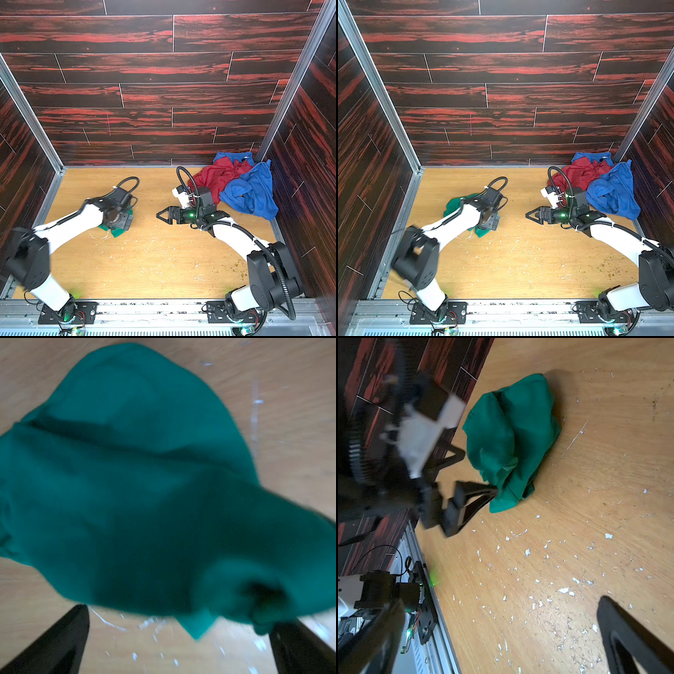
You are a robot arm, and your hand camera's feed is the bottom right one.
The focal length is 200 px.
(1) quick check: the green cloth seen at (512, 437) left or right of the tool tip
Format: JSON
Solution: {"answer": "right"}
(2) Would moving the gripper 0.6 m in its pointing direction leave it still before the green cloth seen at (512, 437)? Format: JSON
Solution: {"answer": false}
